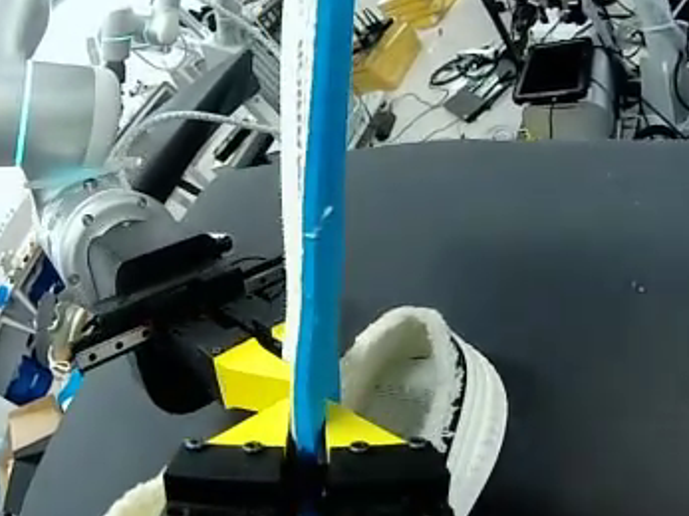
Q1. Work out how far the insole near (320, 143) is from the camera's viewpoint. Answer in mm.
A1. Roughly 81 mm.

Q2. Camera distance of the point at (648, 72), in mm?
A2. Somewhere near 773 mm.

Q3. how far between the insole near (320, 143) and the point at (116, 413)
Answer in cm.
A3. I get 44.8 cm.

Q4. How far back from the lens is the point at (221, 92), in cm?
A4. I'd say 121.6 cm.

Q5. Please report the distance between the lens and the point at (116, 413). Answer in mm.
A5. I'd estimate 397 mm.

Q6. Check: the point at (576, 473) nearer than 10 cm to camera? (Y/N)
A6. N.

